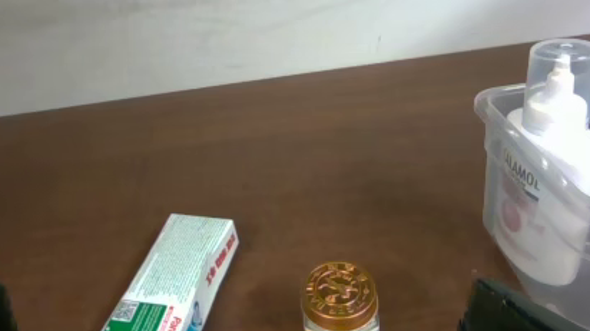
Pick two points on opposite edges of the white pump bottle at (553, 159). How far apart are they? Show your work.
Physical size ≈ 13.7 cm
Edges: (537, 280), (569, 39)
Apparent size = √((569 − 537)² + (280 − 39)²) = 243 px
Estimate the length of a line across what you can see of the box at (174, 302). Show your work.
Physical size ≈ 5.1 cm
Edges: (131, 284), (206, 315)
Apparent size = √((206 − 131)² + (315 − 284)²) = 81 px
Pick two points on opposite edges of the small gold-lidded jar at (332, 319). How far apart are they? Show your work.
Physical size ≈ 3.7 cm
Edges: (303, 321), (376, 317)
Apparent size = √((376 − 303)² + (321 − 317)²) = 73 px
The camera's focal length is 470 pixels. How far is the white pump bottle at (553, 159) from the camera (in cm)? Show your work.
Distance = focal length × physical size / apparent size = 470 × 13.7 / 243 = 26.5 cm
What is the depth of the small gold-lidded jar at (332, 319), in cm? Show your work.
Distance = focal length × physical size / apparent size = 470 × 3.7 / 73 = 23.8 cm
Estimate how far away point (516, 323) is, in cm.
7.7
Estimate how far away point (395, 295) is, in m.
0.292
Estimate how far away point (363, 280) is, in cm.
24.3
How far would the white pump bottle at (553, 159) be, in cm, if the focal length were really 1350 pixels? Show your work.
Distance = focal length × physical size / apparent size = 1350 × 13.7 / 243 = 76.1 cm
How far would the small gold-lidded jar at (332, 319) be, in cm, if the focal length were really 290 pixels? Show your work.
Distance = focal length × physical size / apparent size = 290 × 3.7 / 73 = 14.7 cm
